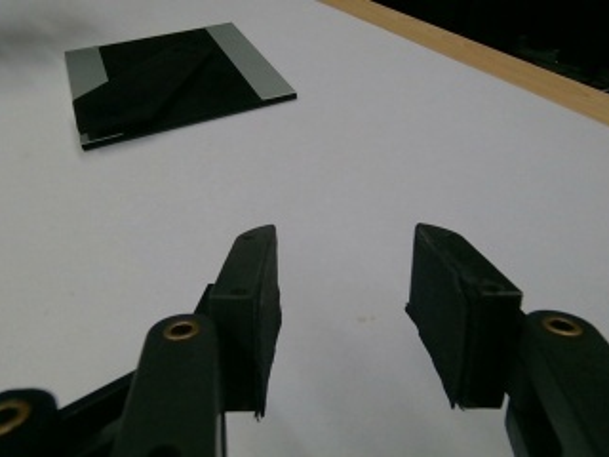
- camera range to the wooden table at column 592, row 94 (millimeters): 368
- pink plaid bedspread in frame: N
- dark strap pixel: no dark strap in this image
